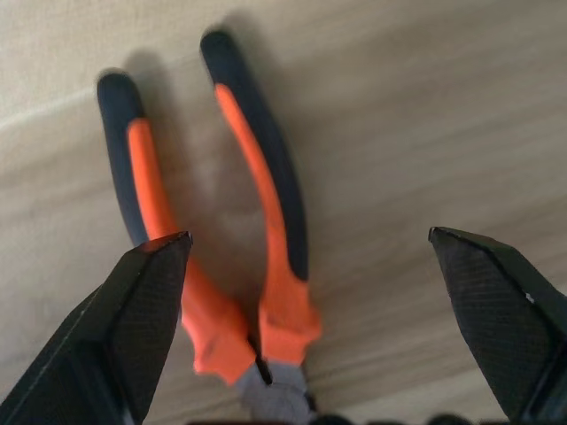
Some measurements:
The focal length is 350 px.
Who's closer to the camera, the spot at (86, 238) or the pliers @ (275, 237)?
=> the pliers @ (275, 237)
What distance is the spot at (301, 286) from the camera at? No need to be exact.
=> 115 mm
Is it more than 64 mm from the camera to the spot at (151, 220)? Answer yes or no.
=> yes
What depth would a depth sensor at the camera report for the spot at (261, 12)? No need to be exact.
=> 121 mm
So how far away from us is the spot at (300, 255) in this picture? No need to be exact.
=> 114 mm
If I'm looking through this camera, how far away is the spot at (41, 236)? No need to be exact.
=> 132 mm
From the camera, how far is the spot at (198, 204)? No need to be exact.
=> 128 mm
